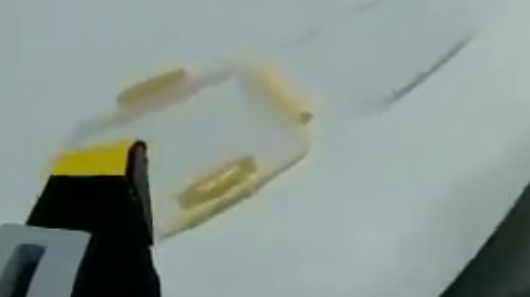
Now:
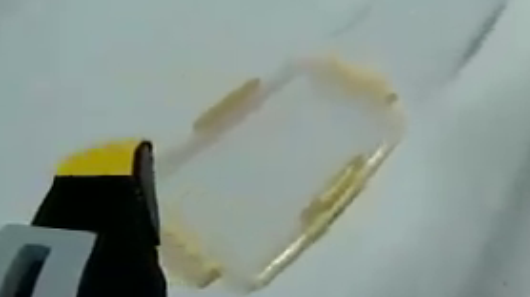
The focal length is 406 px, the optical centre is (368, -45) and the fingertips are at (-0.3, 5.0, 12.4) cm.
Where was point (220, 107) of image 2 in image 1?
[143, 87]
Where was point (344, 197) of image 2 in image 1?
[228, 194]
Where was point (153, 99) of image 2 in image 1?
[100, 73]
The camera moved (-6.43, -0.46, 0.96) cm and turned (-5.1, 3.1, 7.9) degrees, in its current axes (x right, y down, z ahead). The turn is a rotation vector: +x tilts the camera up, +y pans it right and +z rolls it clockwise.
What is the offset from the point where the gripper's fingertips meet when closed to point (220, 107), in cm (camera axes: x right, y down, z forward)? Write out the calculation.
Match in image 1: (143, 87)
Lens distortion: too large to triangulate
Estimated depth ≈ 24.3 cm
Right of the camera ≈ -9.8 cm
Down from the camera ≈ 10.1 cm
Offset = (right, down, depth) - fingertips = (-9.8, 10.1, 24.3) - (-0.3, 5.0, 12.4) = (-9.5, 5.1, 11.9) cm
Would closing now pinch that exact spot? no
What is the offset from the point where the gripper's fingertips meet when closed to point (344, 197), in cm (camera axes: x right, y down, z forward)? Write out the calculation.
Match in image 1: (228, 194)
Lens distortion: too large to triangulate
Estimated depth ≈ 21.9 cm
Right of the camera ≈ -1.5 cm
Down from the camera ≈ 15.0 cm
Offset = (right, down, depth) - fingertips = (-1.5, 15.0, 21.9) - (-0.3, 5.0, 12.4) = (-1.2, 10.0, 9.5) cm
Would closing now pinch that exact spot? no
